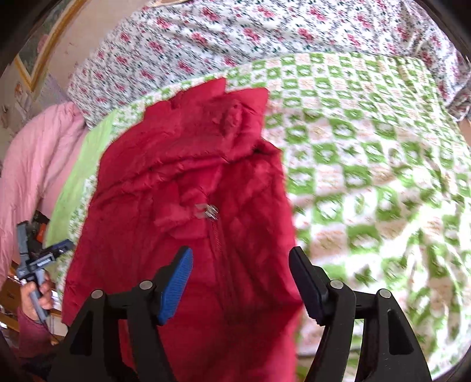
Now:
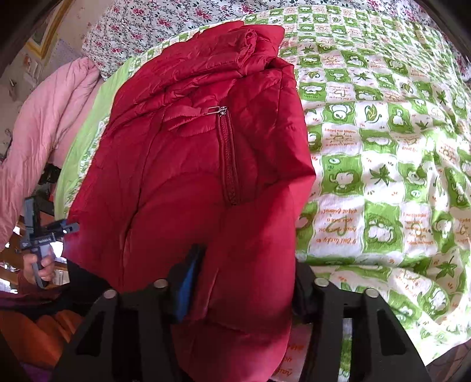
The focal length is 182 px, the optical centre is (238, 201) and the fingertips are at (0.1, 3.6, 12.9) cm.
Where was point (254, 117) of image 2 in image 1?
[246, 230]
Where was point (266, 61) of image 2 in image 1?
[253, 146]
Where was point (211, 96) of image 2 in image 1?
[198, 188]
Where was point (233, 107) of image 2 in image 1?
[223, 209]
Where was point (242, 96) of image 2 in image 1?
[231, 197]
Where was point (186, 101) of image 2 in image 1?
[173, 189]
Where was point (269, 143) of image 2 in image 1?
[262, 269]
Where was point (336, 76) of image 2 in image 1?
[324, 155]
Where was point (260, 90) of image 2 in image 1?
[250, 194]
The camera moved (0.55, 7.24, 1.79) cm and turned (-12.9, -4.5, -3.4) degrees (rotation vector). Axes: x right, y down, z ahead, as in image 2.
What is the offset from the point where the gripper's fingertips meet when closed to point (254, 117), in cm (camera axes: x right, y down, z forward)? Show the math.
Match in image 1: (246, 230)
Lens distortion: too large to triangulate
Depth by eye ≈ 16.3 cm
Right of the camera ≈ 1.6 cm
Down from the camera ≈ -8.2 cm
From the fingertips = (right, down, depth) - fingertips = (1.6, -8.2, 16.3) - (0.1, 3.6, 12.9) = (1.5, -11.8, 3.4) cm
Would the fingertips close on that exact spot? no
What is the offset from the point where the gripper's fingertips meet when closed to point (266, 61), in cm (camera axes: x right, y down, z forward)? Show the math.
Match in image 1: (253, 146)
Lens distortion: too large to triangulate
Depth by eye ≈ 20.2 cm
Right of the camera ≈ 4.0 cm
Down from the camera ≈ -20.3 cm
From the fingertips = (right, down, depth) - fingertips = (4.0, -20.3, 20.2) - (0.1, 3.6, 12.9) = (3.9, -23.9, 7.3) cm
Would the fingertips close on that exact spot? no
